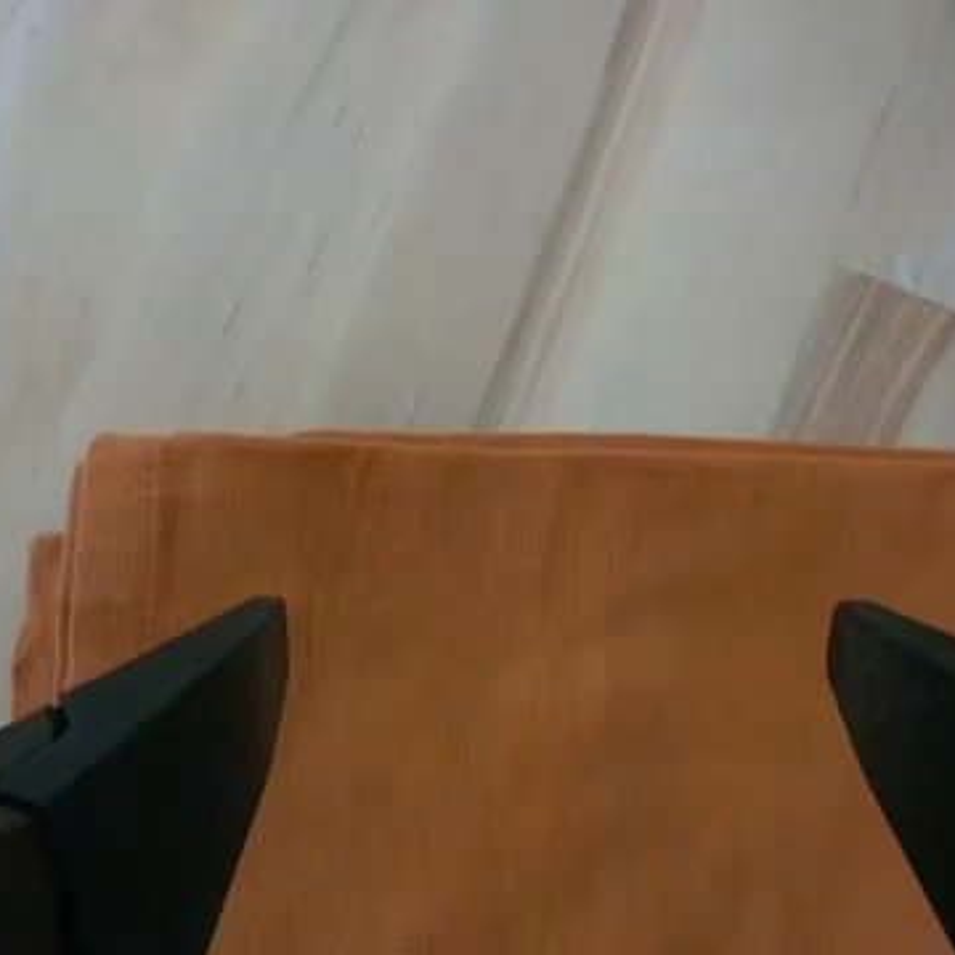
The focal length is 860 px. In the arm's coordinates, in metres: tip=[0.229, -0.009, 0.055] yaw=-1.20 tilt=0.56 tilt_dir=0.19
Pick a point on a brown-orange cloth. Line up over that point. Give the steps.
Brown-orange cloth: pixel (569, 783)
Where the gripper would land: (510, 643)
Offset right in the image ≈ 0.010 m
Offset up in the image ≈ -0.026 m
Image right, in the arm's axes = (cos(yaw), sin(yaw)) = (cos(-1.20), sin(-1.20)) = (0.362, -0.932)
Image up, in the arm's axes = (-sin(yaw), cos(yaw)) = (0.932, 0.362)
Move = offset right × image right + offset up × image up = 0.010 × (0.362, -0.932) + (-0.026) × (0.932, 0.362) = (-0.021, -0.019) m
Target = tip + move = (0.229, -0.009) + (-0.021, -0.019) = (0.208, -0.028) m
Length of the move = √((-0.021)² + (-0.019)²) = 0.028 m
Lined up already (within 0.02 m)? 0.028 ≥ 0.02, so no
